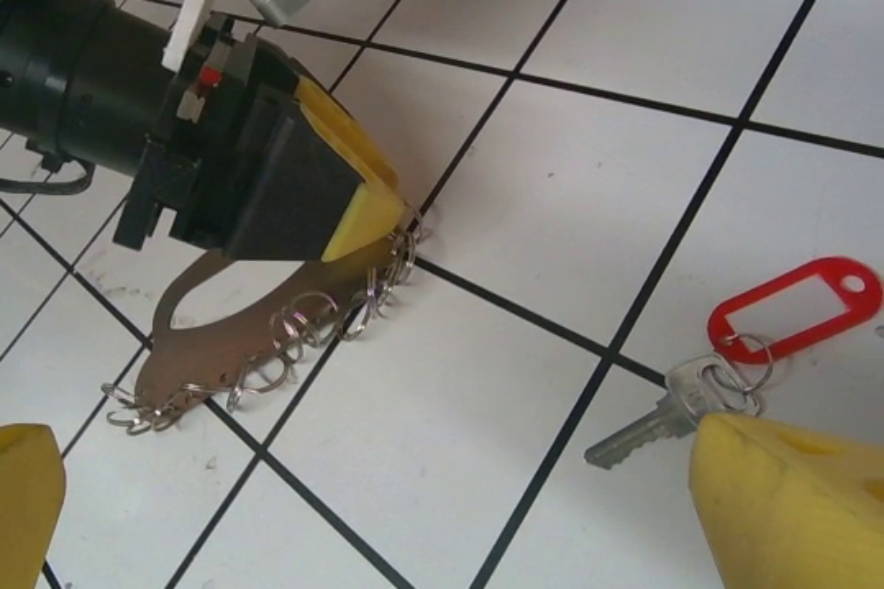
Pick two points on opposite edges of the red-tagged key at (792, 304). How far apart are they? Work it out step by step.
Real size ≈ 2.2 cm
Opposite edges: (779, 276), (810, 343)
Size in the image = sqrt((810 - 779)^2 + (343 - 276)^2) = 74 px
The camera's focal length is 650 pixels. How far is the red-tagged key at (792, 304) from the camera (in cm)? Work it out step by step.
Depth = focal length * real size / size in the image = 650 * 2.2 / 74 = 19.3 cm
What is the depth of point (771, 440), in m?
0.078
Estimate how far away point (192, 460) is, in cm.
27.8
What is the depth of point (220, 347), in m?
0.301
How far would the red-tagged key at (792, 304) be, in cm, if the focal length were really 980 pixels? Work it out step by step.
Depth = focal length * real size / size in the image = 980 * 2.2 / 74 = 29.1 cm
